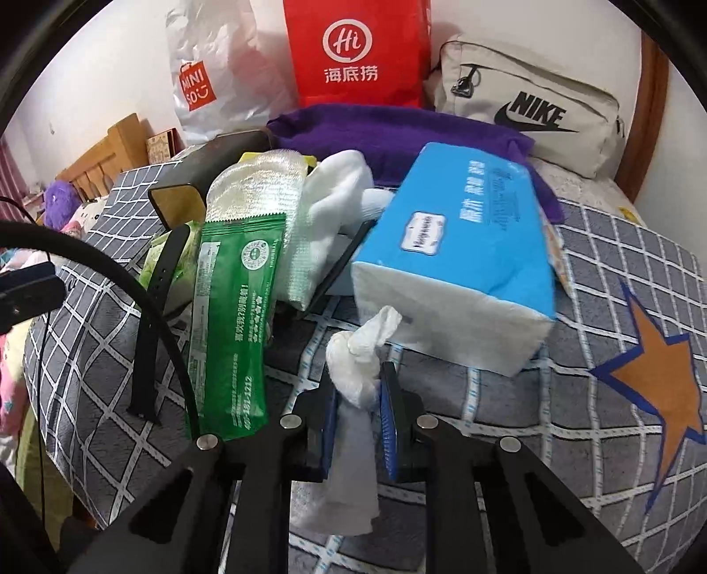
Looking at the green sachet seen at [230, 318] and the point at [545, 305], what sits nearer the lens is the point at [545, 305].
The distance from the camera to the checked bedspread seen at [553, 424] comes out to 9.9 centimeters.
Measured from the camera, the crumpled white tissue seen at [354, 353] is 10.9 centimeters away.
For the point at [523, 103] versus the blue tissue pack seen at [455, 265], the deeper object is the point at [523, 103].
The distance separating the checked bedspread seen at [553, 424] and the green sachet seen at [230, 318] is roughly 17.1 centimeters.
